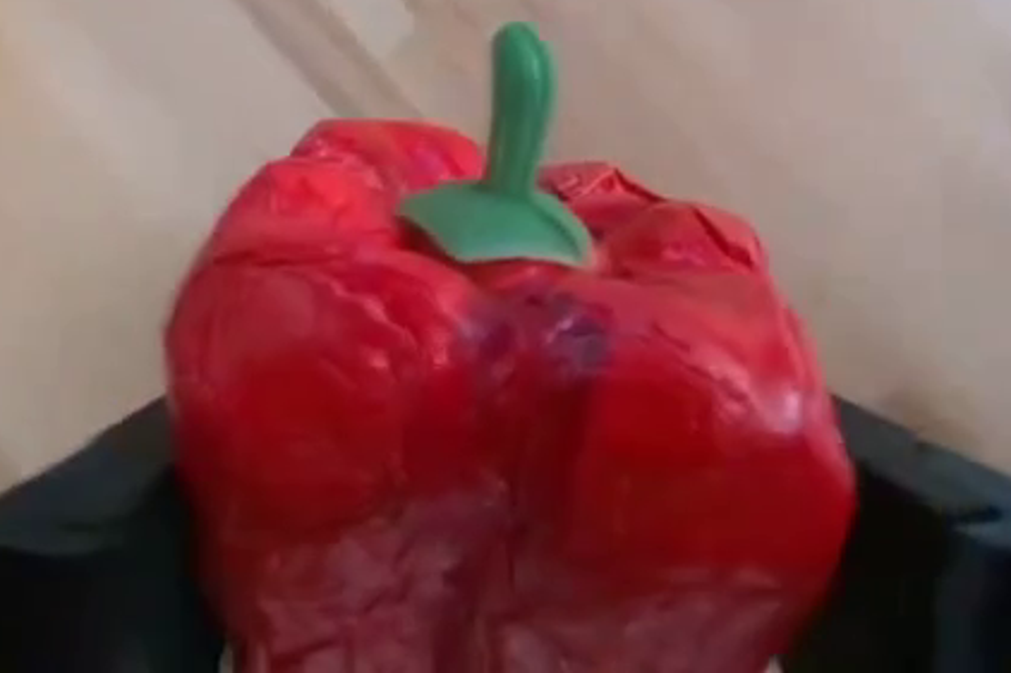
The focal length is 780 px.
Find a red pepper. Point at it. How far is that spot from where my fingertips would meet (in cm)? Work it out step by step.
Where the fingertips would meet: at (492, 378), depth ~ 10.9 cm
Red pepper: at (513, 413), depth ~ 6.5 cm
Ahead = object depth - fingertip depth = 6.5 - 10.9 = -4.4 cm
Right of the fingertips ~ -0.2 cm
Down from the fingertips ~ -0.5 cm
Straight-line distance = sqrt(ahead**2 + right**2 + down**2) = sqrt((-4.4)**2 + (-0.2)**2 + (-0.5)**2) = 4.4 cm
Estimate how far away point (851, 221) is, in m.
0.119
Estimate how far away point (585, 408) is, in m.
0.062
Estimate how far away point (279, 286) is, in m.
0.067
